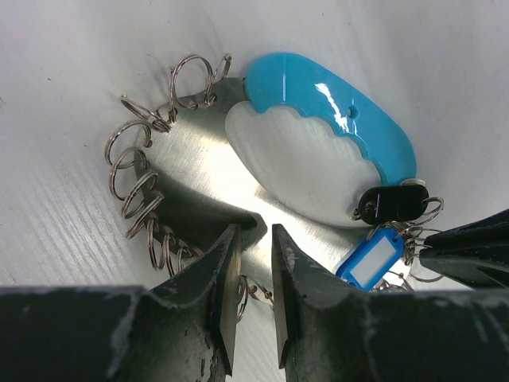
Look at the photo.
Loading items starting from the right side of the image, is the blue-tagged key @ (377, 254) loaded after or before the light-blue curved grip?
before

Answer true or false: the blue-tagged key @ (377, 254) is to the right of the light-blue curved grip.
true

